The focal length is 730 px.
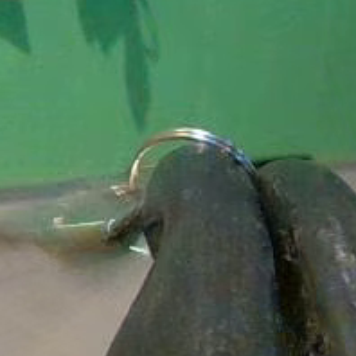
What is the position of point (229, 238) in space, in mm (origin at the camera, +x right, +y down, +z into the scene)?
(5, 6, 71)

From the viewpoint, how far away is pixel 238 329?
62mm

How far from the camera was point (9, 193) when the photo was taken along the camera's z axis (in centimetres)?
65.6

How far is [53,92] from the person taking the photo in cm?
61.6

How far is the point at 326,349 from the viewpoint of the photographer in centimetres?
6.2

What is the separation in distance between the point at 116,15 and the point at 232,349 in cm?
55.6

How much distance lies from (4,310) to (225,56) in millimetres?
324

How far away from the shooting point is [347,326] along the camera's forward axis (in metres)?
0.062

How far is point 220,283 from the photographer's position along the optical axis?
6.5 centimetres

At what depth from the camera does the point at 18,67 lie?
598mm

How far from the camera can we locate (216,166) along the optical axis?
3.33 inches

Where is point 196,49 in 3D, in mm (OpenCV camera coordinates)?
(16, -111, 625)

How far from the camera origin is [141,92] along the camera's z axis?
633 mm

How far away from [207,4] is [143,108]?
0.350 feet

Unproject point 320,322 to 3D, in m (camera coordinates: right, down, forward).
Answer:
(0.012, 0.012, 0.064)
